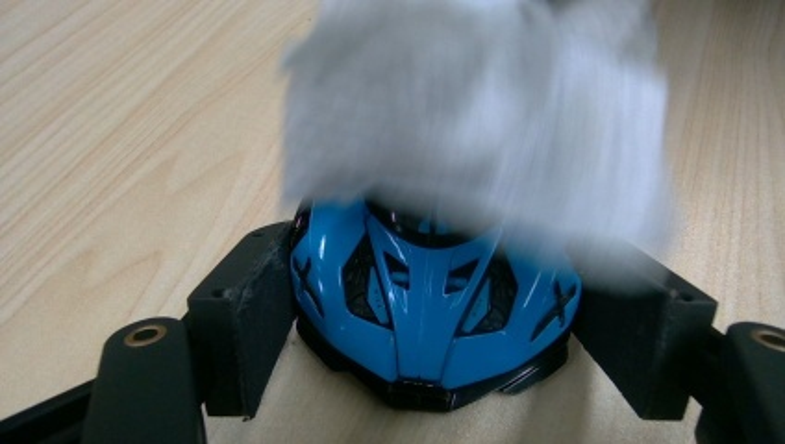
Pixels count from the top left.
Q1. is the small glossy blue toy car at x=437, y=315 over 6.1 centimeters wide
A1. No

